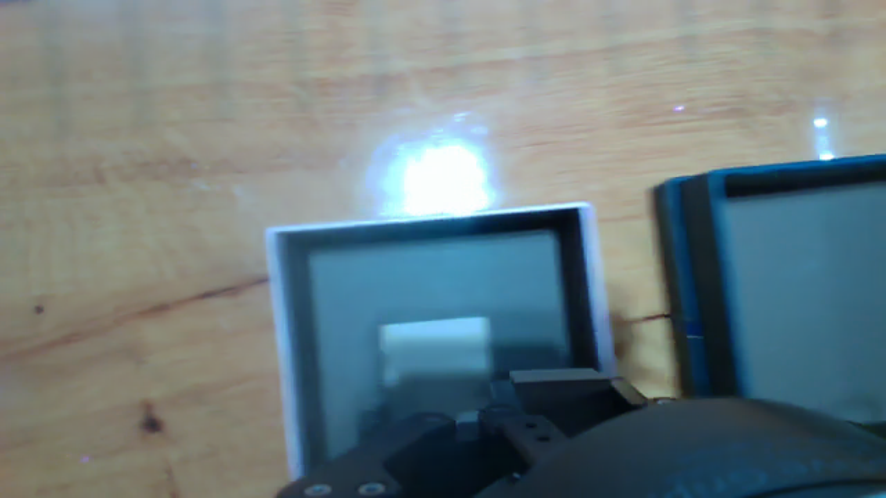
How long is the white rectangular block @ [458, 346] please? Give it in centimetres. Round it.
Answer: 5cm
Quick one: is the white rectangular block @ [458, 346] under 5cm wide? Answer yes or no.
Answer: yes
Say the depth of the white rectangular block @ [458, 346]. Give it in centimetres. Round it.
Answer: 30cm
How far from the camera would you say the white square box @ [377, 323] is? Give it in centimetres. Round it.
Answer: 35cm
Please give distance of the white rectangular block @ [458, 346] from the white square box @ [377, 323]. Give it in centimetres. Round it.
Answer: 7cm
